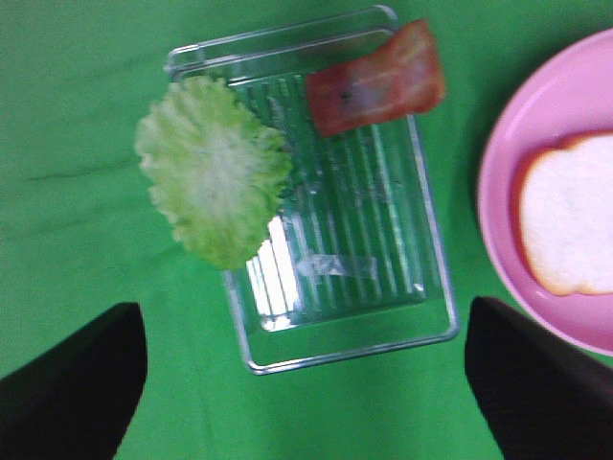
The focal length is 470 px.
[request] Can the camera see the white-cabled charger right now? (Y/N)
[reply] N
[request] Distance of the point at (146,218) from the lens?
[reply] approximately 12.9 inches
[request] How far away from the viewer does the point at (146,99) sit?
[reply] approximately 12.6 inches
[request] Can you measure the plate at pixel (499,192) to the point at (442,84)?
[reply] approximately 3.8 inches
